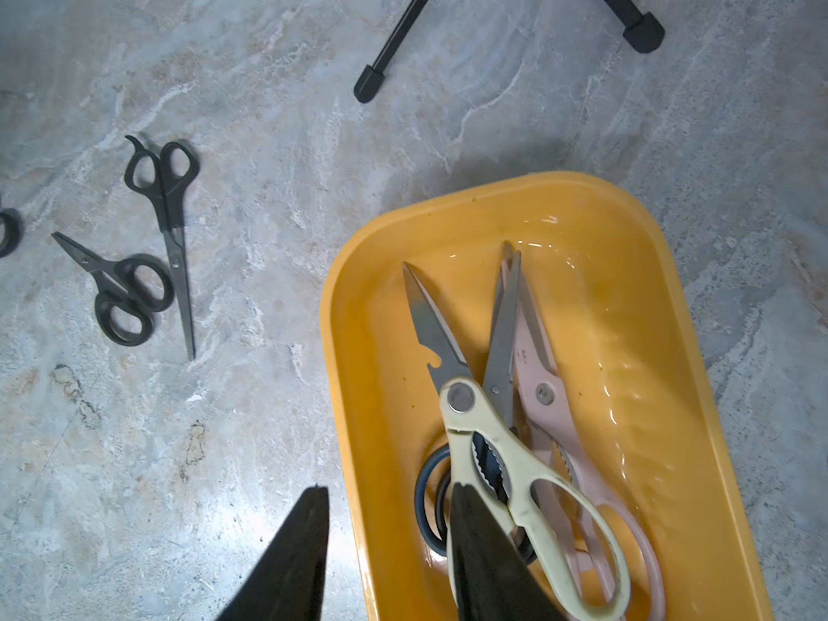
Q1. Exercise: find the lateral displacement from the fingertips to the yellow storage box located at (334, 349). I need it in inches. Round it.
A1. Left by 1 inch

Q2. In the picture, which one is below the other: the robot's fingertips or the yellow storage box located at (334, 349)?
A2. The robot's fingertips

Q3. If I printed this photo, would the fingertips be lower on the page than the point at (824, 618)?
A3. No

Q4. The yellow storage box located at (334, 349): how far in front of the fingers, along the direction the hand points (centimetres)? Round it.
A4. Roughly 8 centimetres

